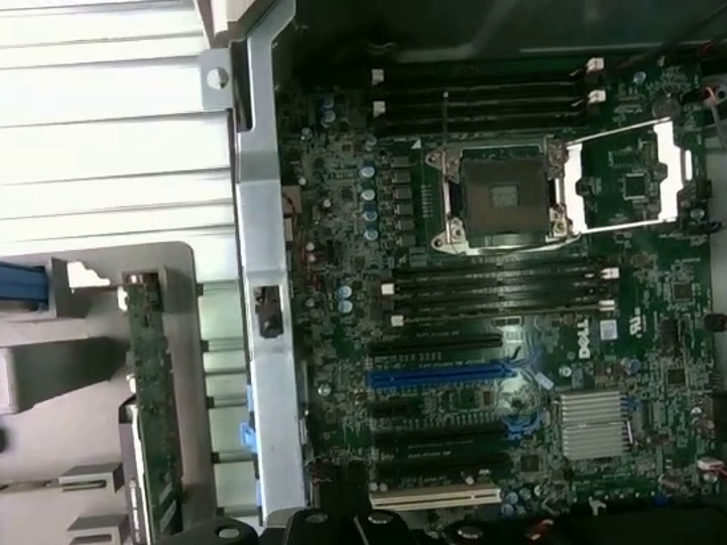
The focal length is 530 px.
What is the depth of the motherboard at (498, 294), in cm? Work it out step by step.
Physical size ≈ 30.3 cm
Opposite edges: (489, 62), (508, 514)
Size in pixels = √((508 − 489)² + (514 − 62)²) = 452 px
Distance = focal length × physical size ÷ size in pixels = 530 × 30.3 ÷ 452 = 35.5 cm
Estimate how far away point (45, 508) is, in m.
0.358
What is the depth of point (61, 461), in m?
0.359
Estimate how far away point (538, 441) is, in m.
0.356
